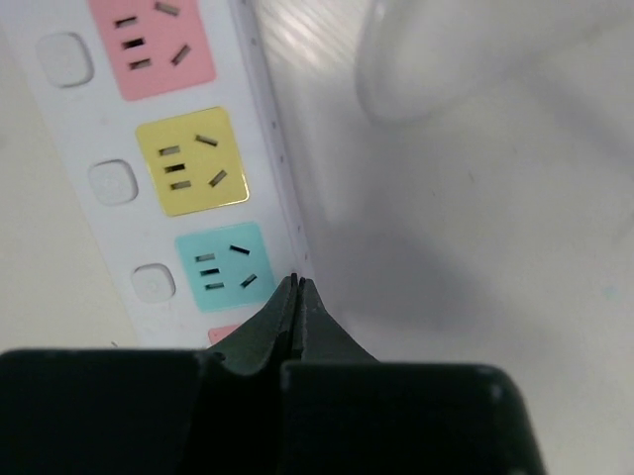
Is the teal socket seen at (223, 267) too broad to fit between fingers with a 20 millimetres opening? Return a boolean. true
right or left: to end up in the horizontal centre of the frame, which way does the yellow socket seen at (191, 174) move? right
Vertically in the image, from the teal socket seen at (223, 267) to the yellow socket seen at (191, 174): up or down? up
